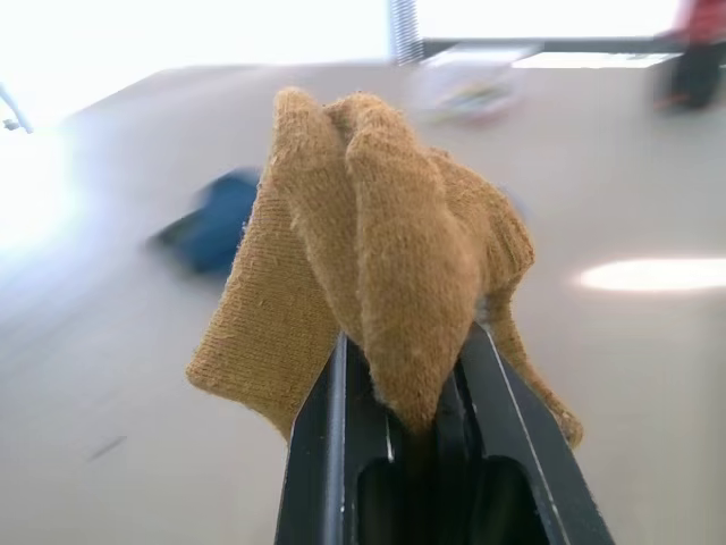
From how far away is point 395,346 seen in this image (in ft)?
0.20

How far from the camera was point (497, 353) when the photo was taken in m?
0.07

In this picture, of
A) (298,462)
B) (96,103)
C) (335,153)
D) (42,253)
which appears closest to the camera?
(298,462)

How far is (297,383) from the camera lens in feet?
0.33

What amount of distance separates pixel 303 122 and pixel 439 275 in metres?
0.04

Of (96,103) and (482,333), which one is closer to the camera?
(482,333)

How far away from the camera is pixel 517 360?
0.11 m

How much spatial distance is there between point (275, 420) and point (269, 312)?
0.03 meters

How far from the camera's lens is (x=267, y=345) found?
0.323ft

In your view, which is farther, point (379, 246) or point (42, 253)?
point (42, 253)

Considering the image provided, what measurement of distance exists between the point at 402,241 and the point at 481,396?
24mm

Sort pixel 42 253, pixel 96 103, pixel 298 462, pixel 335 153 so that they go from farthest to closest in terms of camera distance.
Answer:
pixel 96 103
pixel 42 253
pixel 335 153
pixel 298 462

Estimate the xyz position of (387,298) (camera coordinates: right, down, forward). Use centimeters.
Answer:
(0.4, 0.3, 6.2)

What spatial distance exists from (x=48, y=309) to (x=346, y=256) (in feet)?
1.36

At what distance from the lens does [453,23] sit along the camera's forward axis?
88.3 cm

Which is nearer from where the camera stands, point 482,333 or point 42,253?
point 482,333

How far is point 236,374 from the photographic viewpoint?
0.324 feet

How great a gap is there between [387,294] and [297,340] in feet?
0.14

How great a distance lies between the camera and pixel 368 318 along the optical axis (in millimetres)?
64

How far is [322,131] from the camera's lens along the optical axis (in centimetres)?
8.3

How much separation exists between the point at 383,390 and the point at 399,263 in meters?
0.02

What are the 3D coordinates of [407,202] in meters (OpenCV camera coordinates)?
(0.007, -0.010, 0.066)

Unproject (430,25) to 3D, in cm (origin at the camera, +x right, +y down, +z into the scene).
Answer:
(14.9, -50.4, 90.0)
